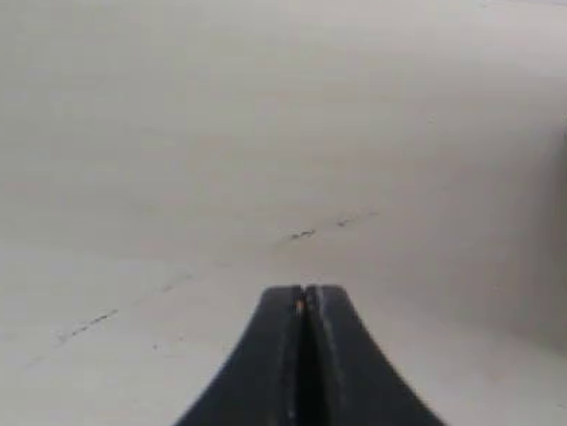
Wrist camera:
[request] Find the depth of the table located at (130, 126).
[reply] roughly 45.0 centimeters
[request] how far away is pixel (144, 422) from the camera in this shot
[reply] roughly 29.4 centimeters
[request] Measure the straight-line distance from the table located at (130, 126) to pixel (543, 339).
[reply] roughly 27.4 centimeters
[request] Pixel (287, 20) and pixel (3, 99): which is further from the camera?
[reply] pixel (287, 20)
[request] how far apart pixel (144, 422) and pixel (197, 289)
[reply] roughly 7.2 centimeters
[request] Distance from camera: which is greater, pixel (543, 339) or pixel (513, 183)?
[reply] pixel (513, 183)
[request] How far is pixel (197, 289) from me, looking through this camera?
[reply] roughly 34.8 centimeters
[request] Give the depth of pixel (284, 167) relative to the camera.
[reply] roughly 42.7 centimeters
